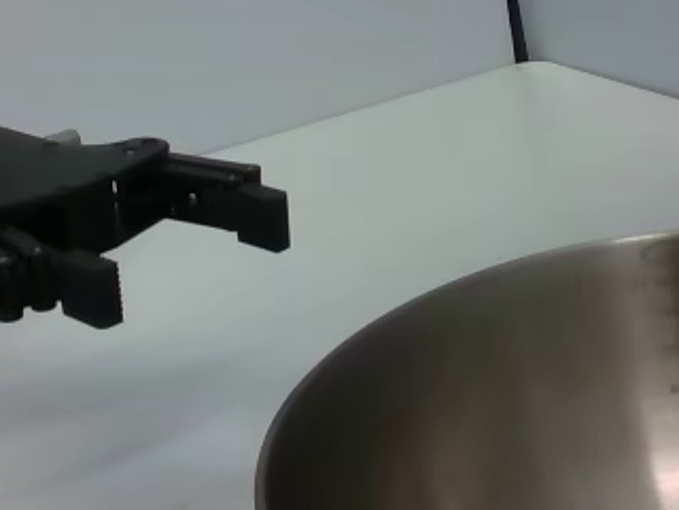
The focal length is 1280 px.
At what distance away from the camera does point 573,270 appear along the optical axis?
0.41 metres

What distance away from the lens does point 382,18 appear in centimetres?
95.5

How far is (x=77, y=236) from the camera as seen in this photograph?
432 millimetres

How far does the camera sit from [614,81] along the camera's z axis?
912mm

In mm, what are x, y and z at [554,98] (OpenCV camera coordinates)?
(152, -110, 905)

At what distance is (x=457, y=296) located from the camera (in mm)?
404

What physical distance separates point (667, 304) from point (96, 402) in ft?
0.94

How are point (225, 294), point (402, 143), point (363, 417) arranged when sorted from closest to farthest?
point (363, 417), point (225, 294), point (402, 143)

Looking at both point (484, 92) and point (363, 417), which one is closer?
point (363, 417)

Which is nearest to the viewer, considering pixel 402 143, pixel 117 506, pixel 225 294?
pixel 117 506

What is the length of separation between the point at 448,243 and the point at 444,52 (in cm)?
32.7

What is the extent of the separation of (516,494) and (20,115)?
0.57 metres

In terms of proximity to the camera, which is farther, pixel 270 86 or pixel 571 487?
pixel 270 86

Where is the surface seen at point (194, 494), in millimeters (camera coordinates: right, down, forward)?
(-56, 92, 504)

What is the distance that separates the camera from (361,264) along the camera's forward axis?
2.258 ft

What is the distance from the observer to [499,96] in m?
0.94

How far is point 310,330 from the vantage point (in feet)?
2.04

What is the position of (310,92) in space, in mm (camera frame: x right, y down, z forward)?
(-21, -121, 952)

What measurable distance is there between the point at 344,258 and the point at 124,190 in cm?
26.4

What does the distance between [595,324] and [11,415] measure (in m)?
0.30

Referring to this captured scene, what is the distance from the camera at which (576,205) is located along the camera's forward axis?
70.9 cm

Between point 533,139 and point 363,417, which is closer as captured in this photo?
point 363,417

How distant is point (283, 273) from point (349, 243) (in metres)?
0.05
